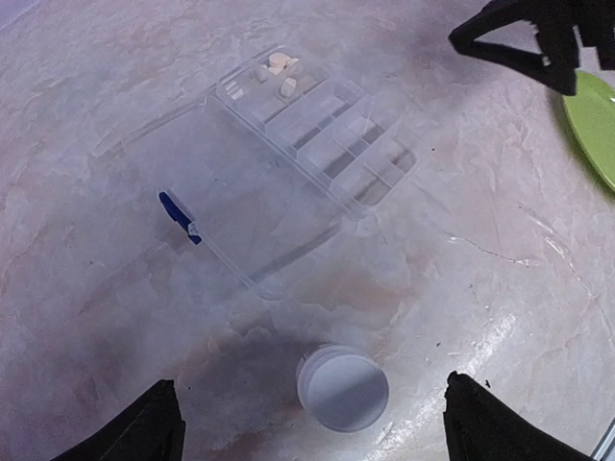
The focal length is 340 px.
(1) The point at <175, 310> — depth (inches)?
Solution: 7 in.
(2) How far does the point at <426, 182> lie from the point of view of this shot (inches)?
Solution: 8 in.
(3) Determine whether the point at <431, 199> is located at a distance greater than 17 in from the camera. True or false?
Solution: False.
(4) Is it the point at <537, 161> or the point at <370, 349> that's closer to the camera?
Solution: The point at <370, 349>.
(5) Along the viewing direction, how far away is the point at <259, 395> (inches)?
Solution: 6 in.
